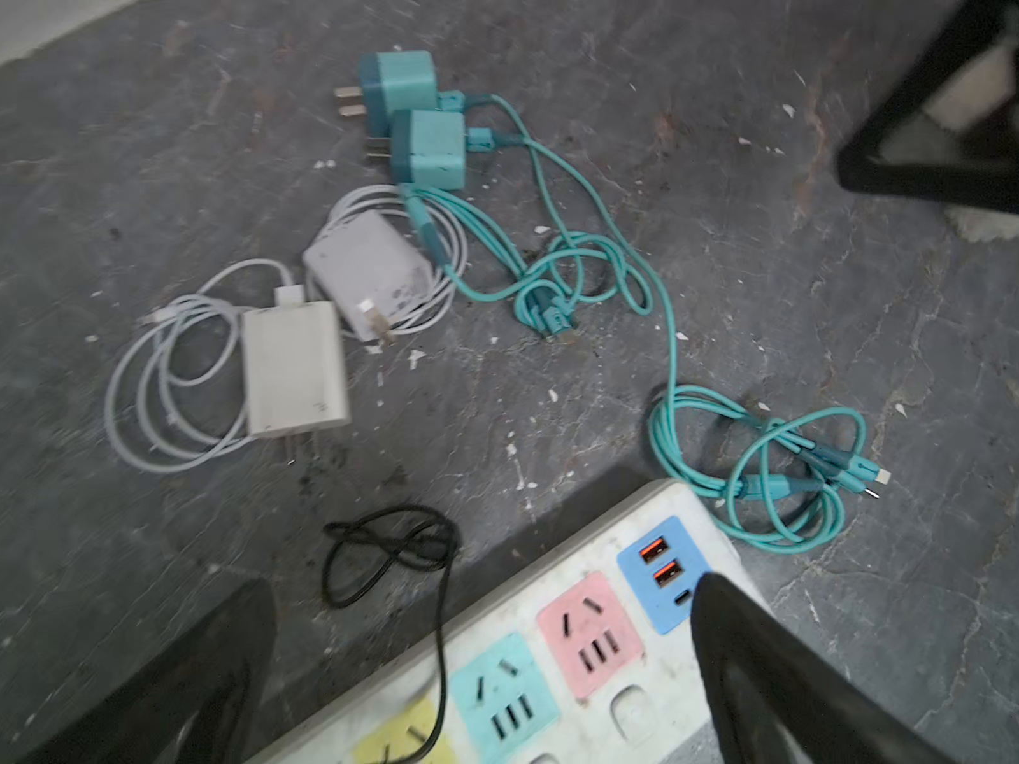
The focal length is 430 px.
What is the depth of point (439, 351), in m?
0.25
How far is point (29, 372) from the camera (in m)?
0.24
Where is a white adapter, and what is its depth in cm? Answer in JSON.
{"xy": [297, 396], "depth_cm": 20.9}
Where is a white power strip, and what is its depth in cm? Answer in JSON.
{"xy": [577, 688], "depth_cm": 17.2}
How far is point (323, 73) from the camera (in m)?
0.31
